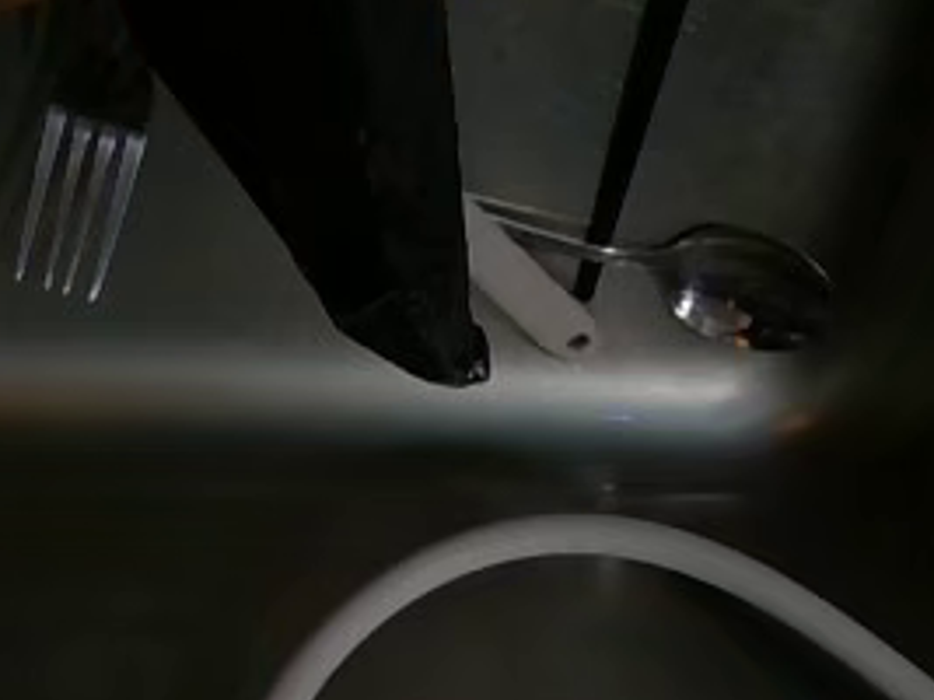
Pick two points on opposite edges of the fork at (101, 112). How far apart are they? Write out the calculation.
Actual size ~ 2.7 cm
Endpoints: (38, 104), (149, 119)
Apparent size = sqrt((149 - 38)**2 + (119 - 104)**2) = 112 px
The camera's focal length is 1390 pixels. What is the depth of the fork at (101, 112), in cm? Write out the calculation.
Depth = focal length * actual size / apparent size = 1390 * 2.7 / 112 = 33.5 cm
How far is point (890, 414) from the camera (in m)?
0.444
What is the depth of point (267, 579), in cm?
38.2
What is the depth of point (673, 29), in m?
0.385
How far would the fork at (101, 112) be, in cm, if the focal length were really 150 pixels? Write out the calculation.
Depth = focal length * actual size / apparent size = 150 * 2.7 / 112 = 3.6 cm
